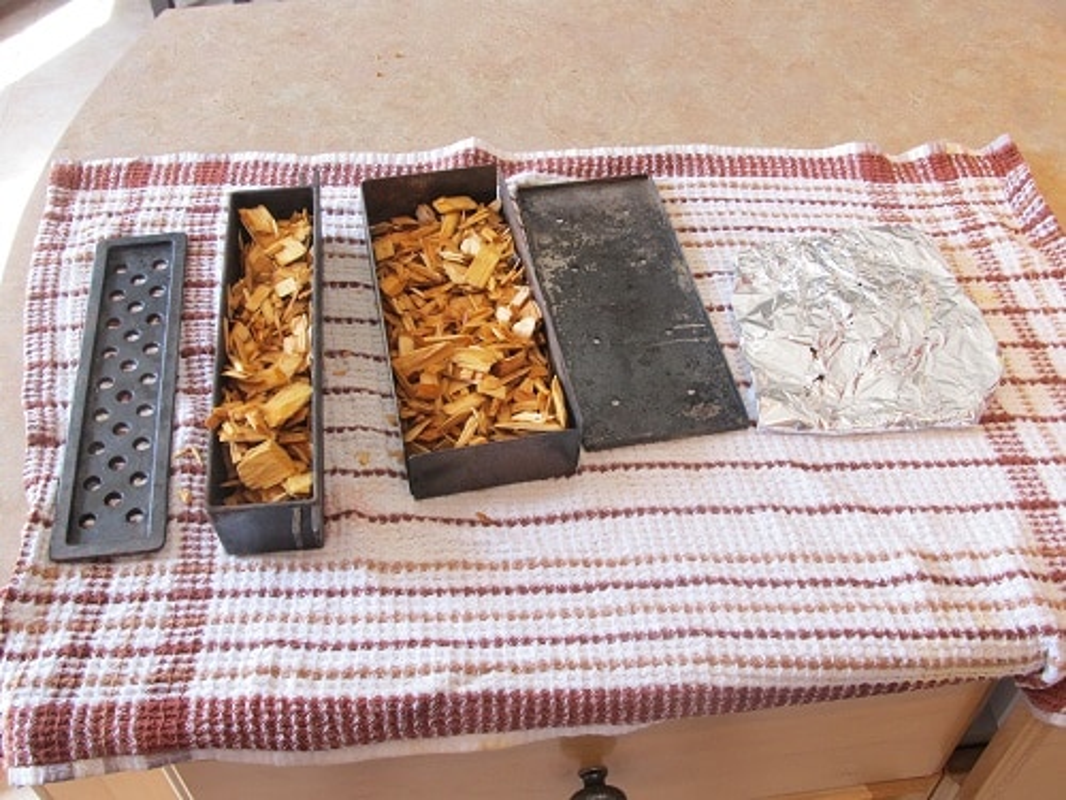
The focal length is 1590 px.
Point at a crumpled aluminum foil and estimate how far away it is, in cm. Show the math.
Position in the image: (862, 336)
Edge pixels: (734, 301), (1000, 372)
Size in the image = √((1000 − 734)² + (372 − 301)²) = 275 px
Physical size ≈ 16.2 cm
Depth = focal length × physical size / size in the image = 1590 × 16.2 / 275 = 93.7 cm
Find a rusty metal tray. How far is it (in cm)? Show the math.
Position in the image: (122, 404)
Edge pixels: (97, 557), (143, 237)
Size in the image = √((143 − 97)² + (557 − 237)²) = 323 px
Physical size ≈ 17.9 cm
Depth = focal length × physical size / size in the image = 1590 × 17.9 / 323 = 88.1 cm
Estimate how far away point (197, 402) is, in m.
0.890
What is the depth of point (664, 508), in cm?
86.3
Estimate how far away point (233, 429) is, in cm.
83.1
